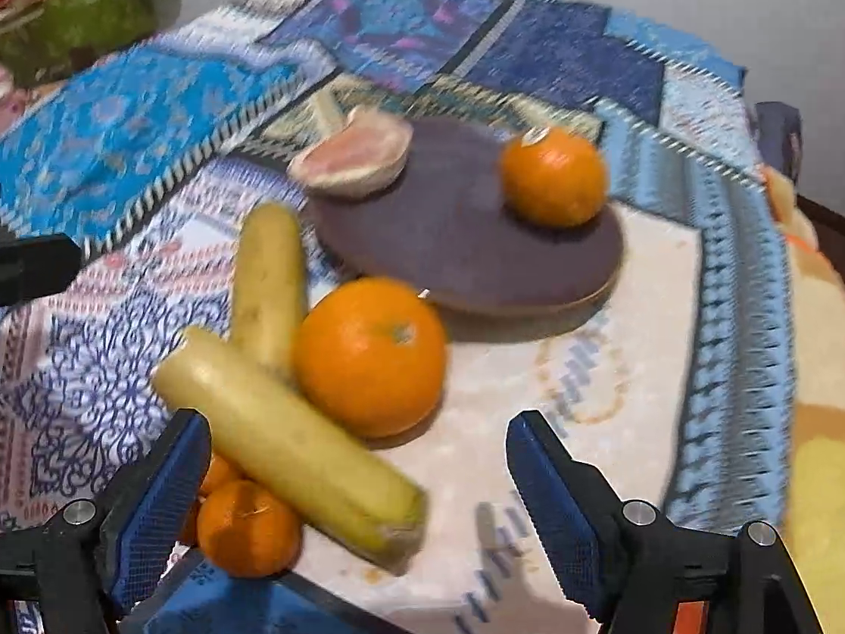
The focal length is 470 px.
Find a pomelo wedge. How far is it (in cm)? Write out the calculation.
Pixel: (350, 154)
Edges: (335, 131), (382, 190)
Size in the image = √((382 - 335)² + (190 - 131)²) = 75 px
Actual size ≈ 4.6 cm
Depth = focal length × actual size / size in the image = 470 × 4.6 / 75 = 28.8 cm
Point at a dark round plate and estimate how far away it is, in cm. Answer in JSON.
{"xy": [445, 246], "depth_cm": 25.6}
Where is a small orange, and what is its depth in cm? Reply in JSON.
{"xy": [248, 527], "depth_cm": 14.2}
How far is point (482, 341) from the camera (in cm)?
22.0
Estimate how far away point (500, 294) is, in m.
0.23
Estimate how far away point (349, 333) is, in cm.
17.4
